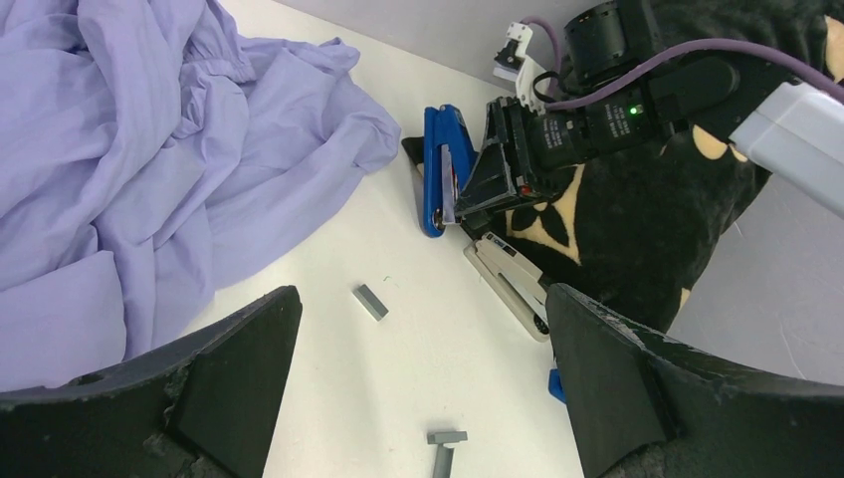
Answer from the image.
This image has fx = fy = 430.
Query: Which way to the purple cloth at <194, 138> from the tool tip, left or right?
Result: left
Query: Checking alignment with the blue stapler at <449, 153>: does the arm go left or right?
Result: right
